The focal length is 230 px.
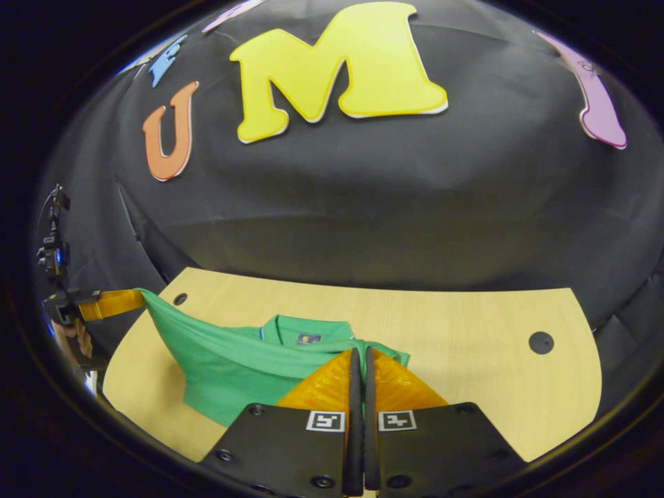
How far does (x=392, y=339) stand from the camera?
0.324 metres

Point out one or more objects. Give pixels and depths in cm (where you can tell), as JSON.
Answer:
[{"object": "collar", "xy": [307, 328], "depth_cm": 37.4}, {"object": "wooden table", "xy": [469, 339], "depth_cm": 27.9}, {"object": "green polo shirt", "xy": [227, 360]}]

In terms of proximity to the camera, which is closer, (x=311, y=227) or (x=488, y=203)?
(x=488, y=203)

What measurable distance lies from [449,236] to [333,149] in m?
0.236

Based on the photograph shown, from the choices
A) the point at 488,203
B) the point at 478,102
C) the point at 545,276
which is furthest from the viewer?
the point at 545,276

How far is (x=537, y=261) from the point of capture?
0.917ft

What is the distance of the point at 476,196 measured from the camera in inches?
10.24

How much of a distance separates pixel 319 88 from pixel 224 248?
0.459m

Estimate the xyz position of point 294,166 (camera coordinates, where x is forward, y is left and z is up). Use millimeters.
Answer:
(332, 62, 150)

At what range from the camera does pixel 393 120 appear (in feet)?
0.787

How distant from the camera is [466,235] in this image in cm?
30.7

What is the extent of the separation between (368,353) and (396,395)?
0.047 metres

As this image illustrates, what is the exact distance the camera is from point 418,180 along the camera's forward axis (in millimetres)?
280

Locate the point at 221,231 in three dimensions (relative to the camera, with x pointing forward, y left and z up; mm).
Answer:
(485, 266, 49)

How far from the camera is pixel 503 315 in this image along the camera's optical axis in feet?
0.968

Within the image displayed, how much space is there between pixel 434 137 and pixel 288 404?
32.8 cm

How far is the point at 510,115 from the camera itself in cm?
16.4

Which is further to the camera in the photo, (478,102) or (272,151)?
(272,151)
